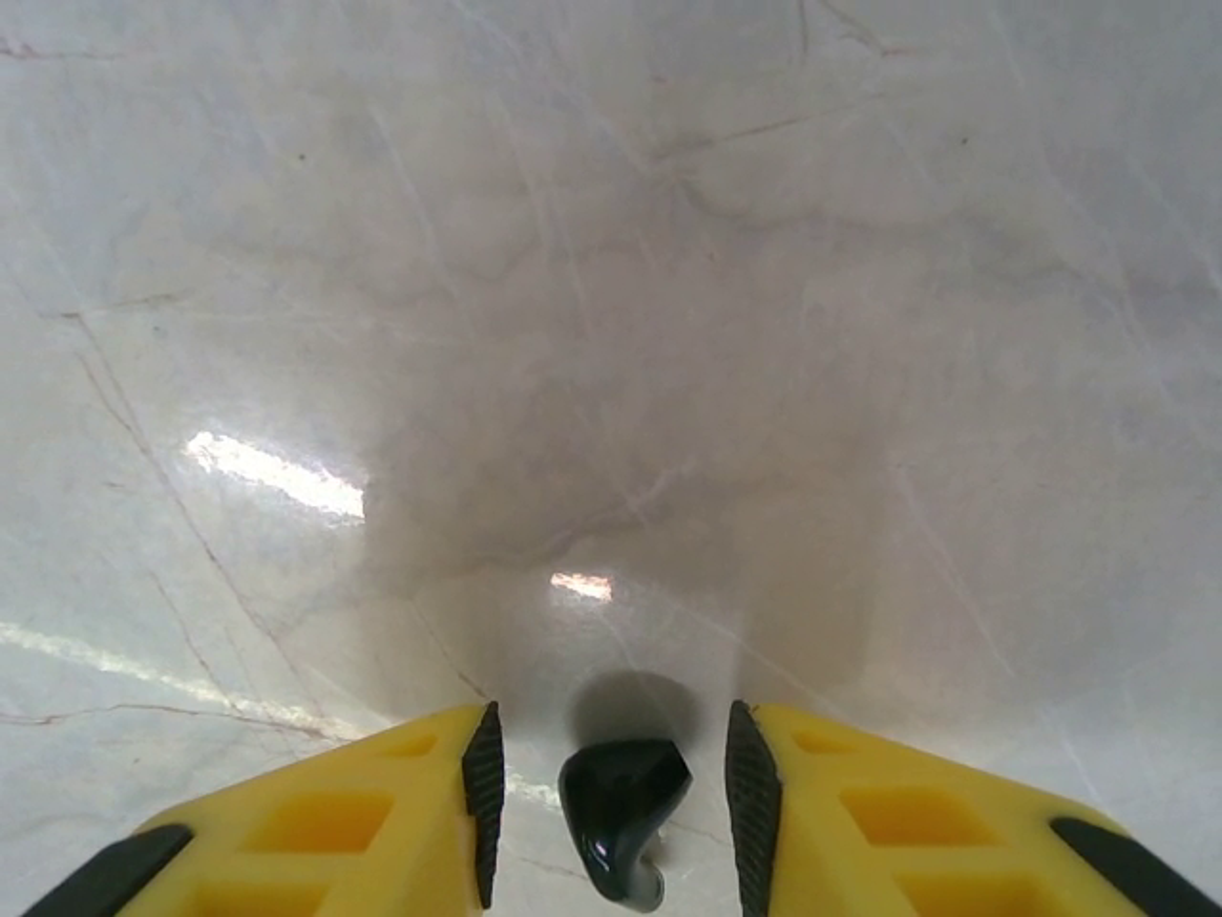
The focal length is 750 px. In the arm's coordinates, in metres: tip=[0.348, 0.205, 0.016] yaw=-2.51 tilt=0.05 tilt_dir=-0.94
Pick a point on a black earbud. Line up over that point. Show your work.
Black earbud: at (625, 812)
Where the gripper would land: (613, 731)
Error right in the picture ~ 0.001 m
Error up in the picture ~ -0.007 m
Picture right, in the arm's axes = (cos(yaw), sin(yaw)) = (cos(-2.51), sin(-2.51)) = (-0.807, -0.590)
Picture up, in the arm's axes = (-sin(yaw), cos(yaw)) = (0.590, -0.807)
Move = error right * picture right + error up * picture up = 0.001 * (-0.807, -0.590) + (-0.007) * (0.590, -0.807) = (-0.005, 0.005) m
Target = tip + move = (0.348, 0.205) + (-0.005, 0.005) = (0.343, 0.210) m
Length of the move = sqrt((-0.005)**2 + 0.005**2) = 0.007 m
Lined up to begin with (within 0.02 m)? 0.007 < 0.02, so yes
